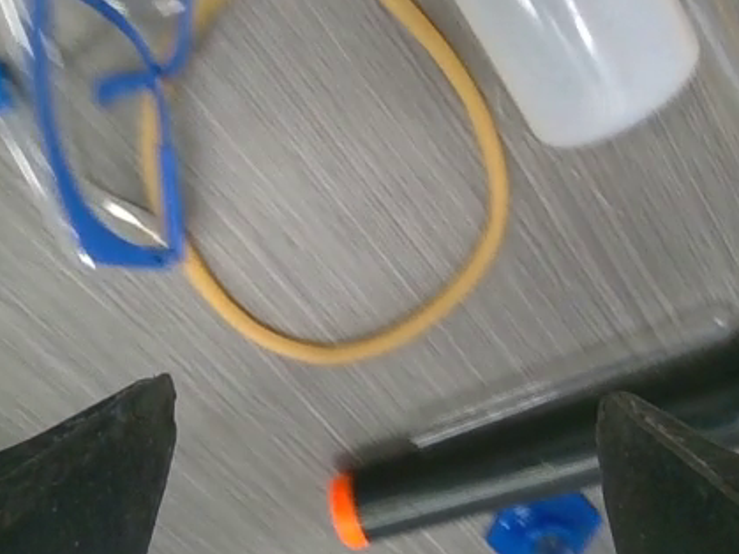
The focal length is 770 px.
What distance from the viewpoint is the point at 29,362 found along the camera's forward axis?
1.062 ft

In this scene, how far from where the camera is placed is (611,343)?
1.081ft

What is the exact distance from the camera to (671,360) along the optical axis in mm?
335

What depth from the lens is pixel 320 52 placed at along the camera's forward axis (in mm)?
275

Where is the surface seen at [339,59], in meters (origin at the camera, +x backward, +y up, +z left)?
(-0.276, 0.077, 0.010)

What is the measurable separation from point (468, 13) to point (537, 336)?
145 mm

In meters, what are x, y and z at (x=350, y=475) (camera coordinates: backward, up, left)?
(-0.342, -0.090, 0.009)

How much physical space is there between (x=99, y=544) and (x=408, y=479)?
0.755 ft

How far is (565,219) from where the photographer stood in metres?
0.304

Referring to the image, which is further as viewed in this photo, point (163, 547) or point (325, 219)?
point (163, 547)

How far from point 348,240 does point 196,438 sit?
0.385 ft

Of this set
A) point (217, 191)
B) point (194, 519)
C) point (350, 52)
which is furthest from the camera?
point (194, 519)

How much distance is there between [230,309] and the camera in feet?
1.026

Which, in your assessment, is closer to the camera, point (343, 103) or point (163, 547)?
point (343, 103)

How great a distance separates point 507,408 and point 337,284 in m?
0.098

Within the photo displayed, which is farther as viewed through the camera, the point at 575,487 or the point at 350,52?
the point at 575,487

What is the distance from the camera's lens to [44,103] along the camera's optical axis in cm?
27.8

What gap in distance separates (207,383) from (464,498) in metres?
0.122

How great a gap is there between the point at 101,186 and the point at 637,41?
0.195 metres

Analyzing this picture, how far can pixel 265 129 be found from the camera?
0.938 feet

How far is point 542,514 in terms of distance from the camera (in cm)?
35.5

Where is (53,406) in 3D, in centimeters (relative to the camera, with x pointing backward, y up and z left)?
(-33.3, -5.6, 13.7)

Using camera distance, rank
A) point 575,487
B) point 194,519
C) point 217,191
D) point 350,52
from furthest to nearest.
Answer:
point 194,519 > point 575,487 > point 217,191 > point 350,52
